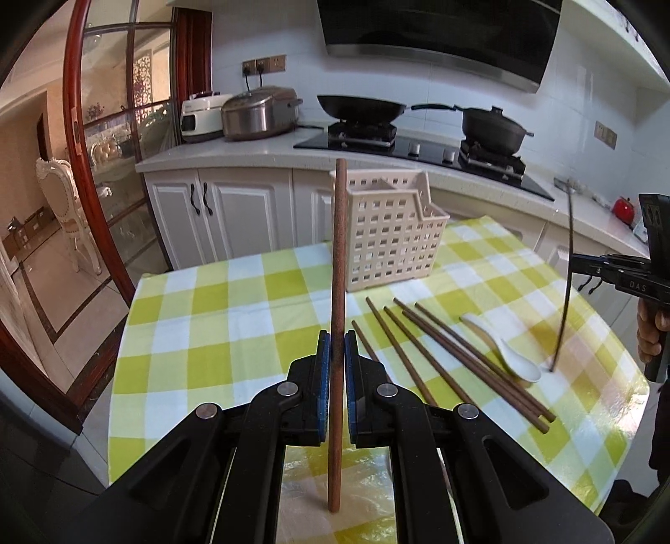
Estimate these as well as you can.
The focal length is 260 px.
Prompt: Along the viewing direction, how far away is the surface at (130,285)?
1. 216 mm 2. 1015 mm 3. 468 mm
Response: 2

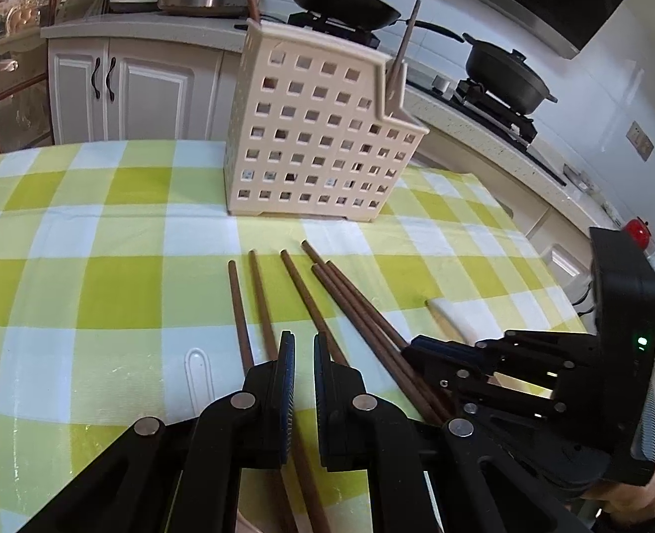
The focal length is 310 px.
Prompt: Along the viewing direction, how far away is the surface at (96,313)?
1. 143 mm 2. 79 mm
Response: 1

